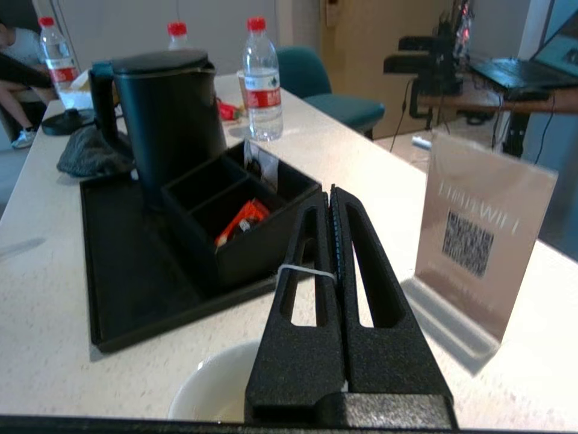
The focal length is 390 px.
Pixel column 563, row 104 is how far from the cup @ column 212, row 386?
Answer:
109.5 cm
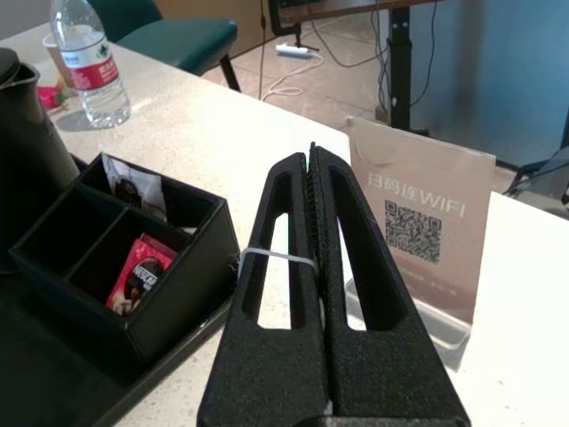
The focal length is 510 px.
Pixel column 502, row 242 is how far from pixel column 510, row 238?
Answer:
0.9 cm
